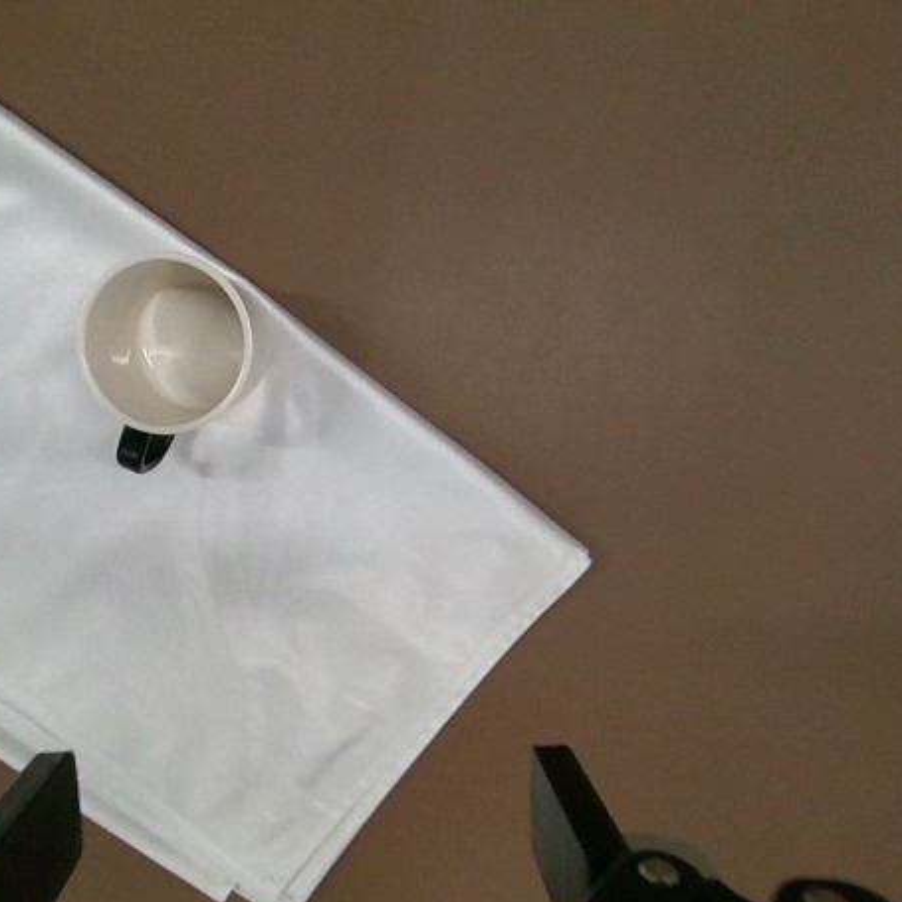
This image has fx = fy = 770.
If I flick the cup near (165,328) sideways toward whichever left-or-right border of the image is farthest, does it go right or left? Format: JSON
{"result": "right"}
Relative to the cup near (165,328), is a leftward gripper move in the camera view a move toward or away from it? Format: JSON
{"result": "toward"}
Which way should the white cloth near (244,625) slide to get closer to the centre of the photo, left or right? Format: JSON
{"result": "right"}
